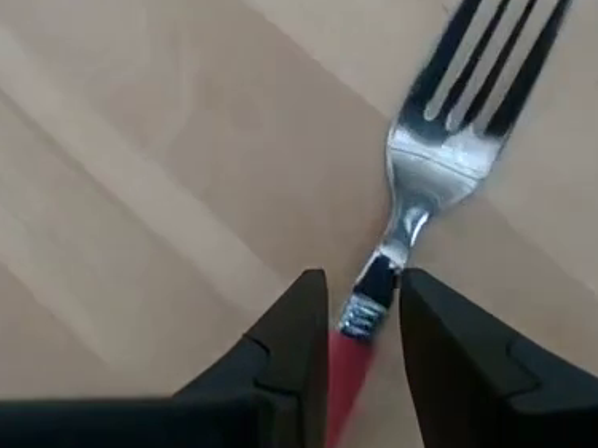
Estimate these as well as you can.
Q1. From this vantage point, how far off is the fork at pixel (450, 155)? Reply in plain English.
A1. In this image, the depth of the fork at pixel (450, 155) is roughly 13.2 cm.

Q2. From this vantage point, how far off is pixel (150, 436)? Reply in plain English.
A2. In this image, the depth of pixel (150, 436) is roughly 3.6 cm.

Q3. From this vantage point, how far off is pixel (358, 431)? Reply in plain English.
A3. In this image, the depth of pixel (358, 431) is roughly 13.0 cm.

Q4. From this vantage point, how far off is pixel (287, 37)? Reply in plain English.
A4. In this image, the depth of pixel (287, 37) is roughly 13.8 cm.

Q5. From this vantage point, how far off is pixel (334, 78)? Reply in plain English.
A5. In this image, the depth of pixel (334, 78) is roughly 13.6 cm.

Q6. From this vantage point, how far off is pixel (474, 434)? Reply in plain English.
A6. In this image, the depth of pixel (474, 434) is roughly 6.9 cm.

